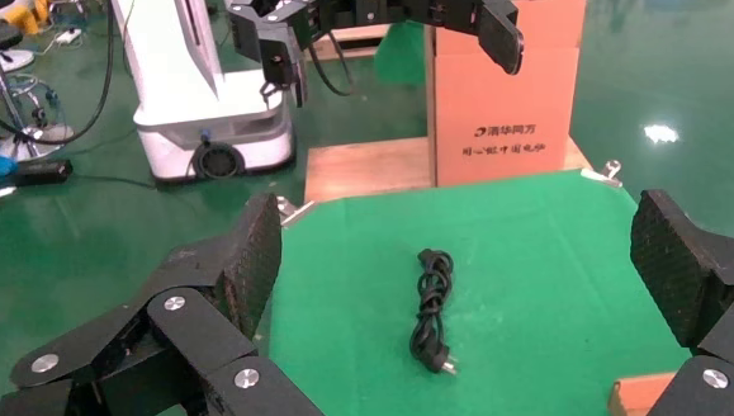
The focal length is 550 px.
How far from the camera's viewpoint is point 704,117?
6.851ft

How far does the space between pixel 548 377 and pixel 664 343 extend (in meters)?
0.162

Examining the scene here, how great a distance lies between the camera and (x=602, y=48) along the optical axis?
266.4 centimetres

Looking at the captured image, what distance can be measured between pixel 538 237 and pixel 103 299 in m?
1.438

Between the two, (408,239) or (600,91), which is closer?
(408,239)

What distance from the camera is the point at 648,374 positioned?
0.634m

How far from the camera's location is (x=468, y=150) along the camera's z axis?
151.9 centimetres

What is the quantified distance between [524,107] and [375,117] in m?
1.058

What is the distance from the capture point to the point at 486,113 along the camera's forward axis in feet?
4.752

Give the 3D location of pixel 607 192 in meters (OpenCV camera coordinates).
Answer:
(0.417, -0.027, 0.919)

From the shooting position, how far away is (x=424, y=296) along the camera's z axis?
75.8 centimetres

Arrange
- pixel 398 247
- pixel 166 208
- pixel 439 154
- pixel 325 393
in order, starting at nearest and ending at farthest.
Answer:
pixel 325 393
pixel 398 247
pixel 439 154
pixel 166 208

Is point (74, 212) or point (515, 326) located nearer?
point (515, 326)

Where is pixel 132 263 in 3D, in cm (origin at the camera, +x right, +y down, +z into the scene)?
(-75.9, 17.8, 190.1)

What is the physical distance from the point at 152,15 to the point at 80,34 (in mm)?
2061

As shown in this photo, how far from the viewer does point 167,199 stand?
7.107ft

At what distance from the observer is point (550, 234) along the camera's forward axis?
0.848 meters
